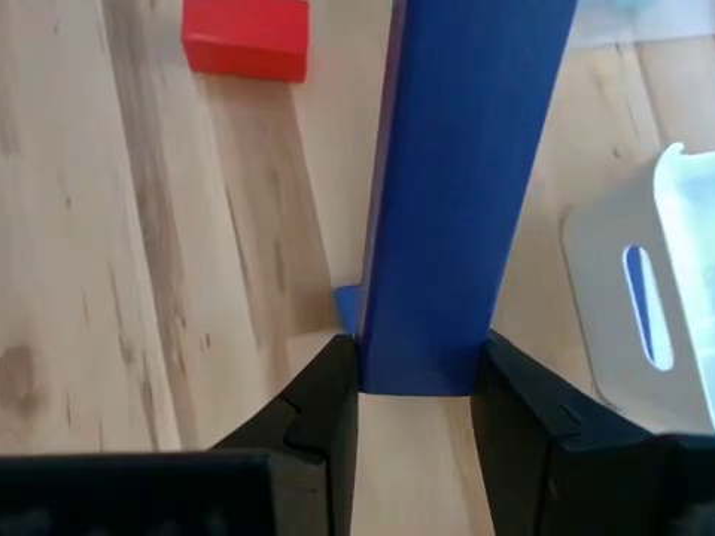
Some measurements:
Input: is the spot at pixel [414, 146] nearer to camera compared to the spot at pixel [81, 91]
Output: Yep.
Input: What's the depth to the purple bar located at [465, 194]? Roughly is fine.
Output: 79 mm.
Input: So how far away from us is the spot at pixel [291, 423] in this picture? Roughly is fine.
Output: 65 mm.
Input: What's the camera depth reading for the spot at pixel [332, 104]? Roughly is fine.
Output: 264 mm.
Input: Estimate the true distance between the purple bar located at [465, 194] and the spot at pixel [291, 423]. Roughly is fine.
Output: 45 mm.
